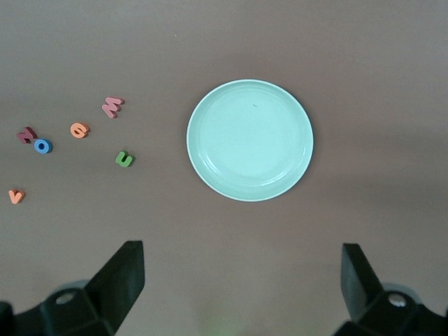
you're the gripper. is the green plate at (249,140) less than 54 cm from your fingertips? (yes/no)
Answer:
Yes
